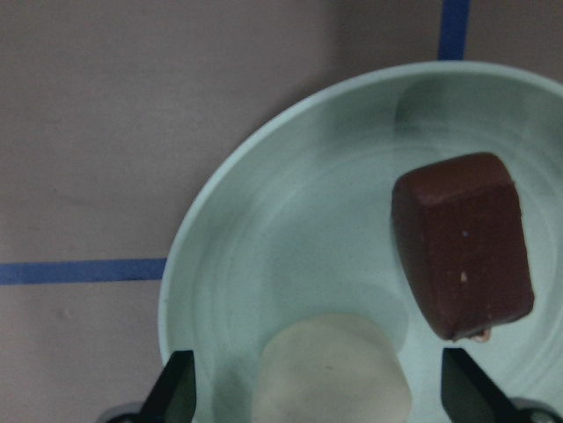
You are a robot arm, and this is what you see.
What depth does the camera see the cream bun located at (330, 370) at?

0.145 meters

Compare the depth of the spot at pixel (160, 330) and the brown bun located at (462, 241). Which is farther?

the spot at pixel (160, 330)

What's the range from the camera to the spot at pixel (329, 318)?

0.172 meters

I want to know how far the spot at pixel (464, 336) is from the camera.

0.139 meters

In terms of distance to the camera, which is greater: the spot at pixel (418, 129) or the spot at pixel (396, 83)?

the spot at pixel (418, 129)

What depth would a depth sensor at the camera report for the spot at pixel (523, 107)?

0.139 meters

